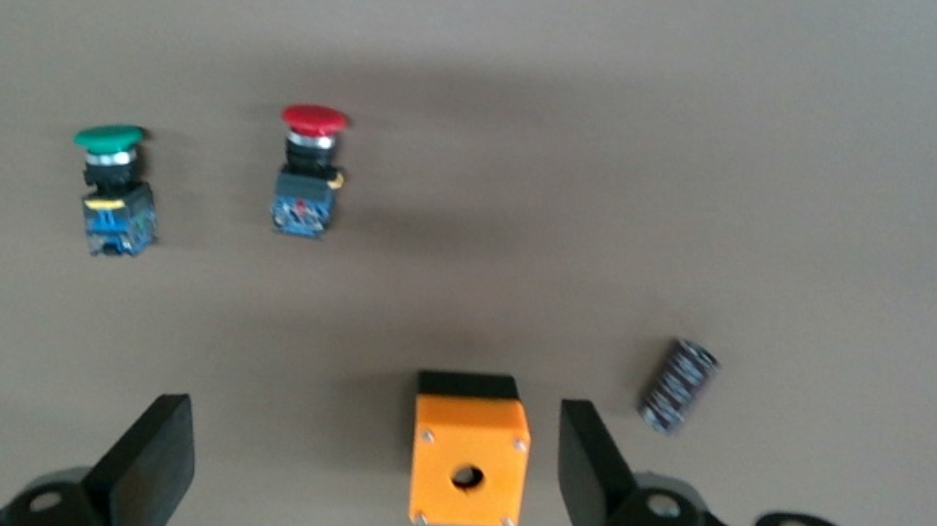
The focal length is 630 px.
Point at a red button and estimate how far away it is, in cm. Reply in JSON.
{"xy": [306, 118], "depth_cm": 37.5}
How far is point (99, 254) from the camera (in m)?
0.43
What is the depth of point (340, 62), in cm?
38.7
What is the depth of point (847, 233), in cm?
42.2
